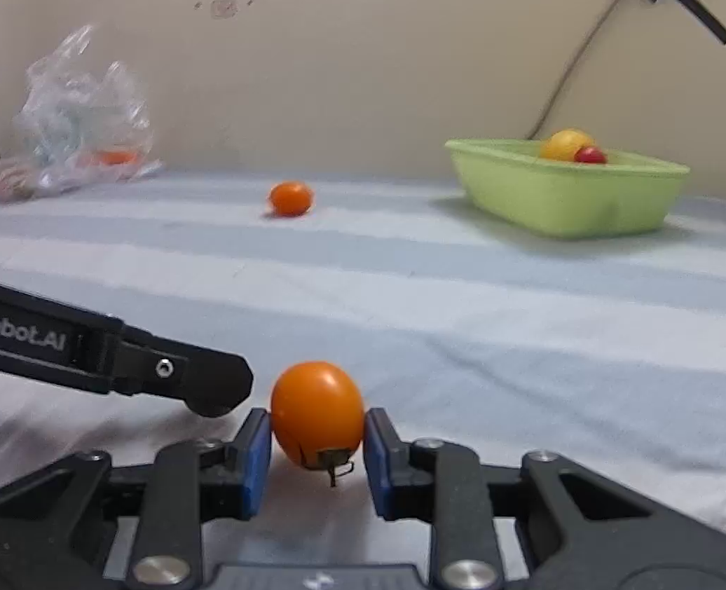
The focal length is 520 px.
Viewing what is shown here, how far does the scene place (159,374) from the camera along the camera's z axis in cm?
13.3

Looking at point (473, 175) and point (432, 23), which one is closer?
point (473, 175)

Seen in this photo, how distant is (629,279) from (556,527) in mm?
248

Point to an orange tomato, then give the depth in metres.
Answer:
[316,415], 0.126 metres

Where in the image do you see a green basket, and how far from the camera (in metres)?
(565,197), 0.323 metres

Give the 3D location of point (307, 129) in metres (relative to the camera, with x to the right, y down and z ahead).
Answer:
(-0.064, -0.198, 0.598)

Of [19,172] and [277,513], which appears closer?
[277,513]

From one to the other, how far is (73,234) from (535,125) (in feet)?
1.545

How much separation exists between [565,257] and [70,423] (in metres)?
0.282

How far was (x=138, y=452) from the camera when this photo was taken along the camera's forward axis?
0.160 meters

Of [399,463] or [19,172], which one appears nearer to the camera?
[399,463]

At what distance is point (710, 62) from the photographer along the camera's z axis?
1.401ft

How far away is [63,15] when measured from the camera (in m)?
0.609

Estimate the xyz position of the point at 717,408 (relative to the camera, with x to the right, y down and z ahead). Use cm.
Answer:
(13.9, 4.3, 16.6)

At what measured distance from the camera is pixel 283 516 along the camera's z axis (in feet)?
0.450

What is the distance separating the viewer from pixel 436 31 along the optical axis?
0.510 m

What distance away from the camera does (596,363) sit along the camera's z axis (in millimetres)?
201

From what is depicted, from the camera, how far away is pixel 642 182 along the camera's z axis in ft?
1.074

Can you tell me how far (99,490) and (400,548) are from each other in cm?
8.6
